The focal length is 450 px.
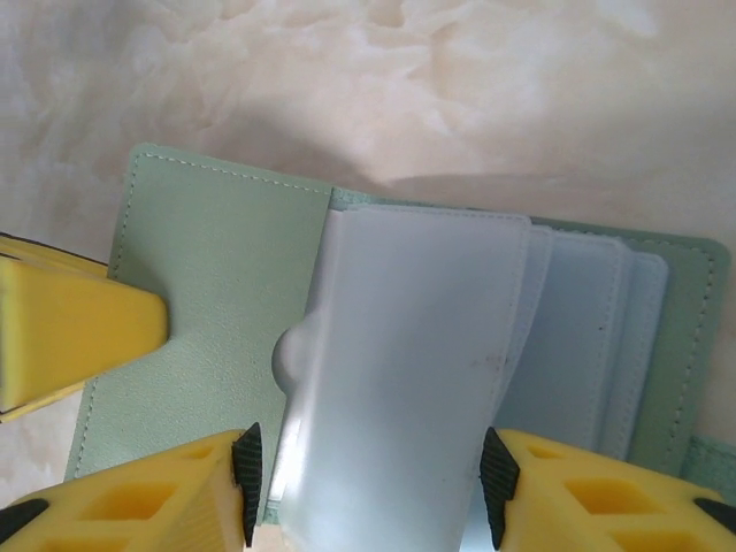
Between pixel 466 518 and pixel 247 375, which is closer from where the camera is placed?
pixel 466 518

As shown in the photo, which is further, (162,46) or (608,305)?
(162,46)

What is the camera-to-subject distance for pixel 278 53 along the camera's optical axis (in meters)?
0.166

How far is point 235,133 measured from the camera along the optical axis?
0.175m

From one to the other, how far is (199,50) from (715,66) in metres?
0.180

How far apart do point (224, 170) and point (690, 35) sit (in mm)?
123

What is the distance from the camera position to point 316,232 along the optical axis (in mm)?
131

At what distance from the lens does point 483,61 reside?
4.97 inches

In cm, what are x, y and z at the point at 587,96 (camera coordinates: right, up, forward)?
(5.5, 4.6, 11.2)

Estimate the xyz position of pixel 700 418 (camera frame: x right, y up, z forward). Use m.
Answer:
(0.071, -0.029, 0.096)

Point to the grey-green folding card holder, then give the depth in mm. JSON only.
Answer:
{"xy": [207, 288], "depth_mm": 134}

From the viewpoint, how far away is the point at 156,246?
0.137 meters

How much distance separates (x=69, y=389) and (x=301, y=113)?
11.4 centimetres

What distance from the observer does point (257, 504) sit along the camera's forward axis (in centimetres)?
9.6

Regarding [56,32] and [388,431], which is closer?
[388,431]

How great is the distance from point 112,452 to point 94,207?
13.6cm

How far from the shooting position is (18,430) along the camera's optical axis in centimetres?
24.5

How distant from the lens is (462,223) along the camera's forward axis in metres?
0.106
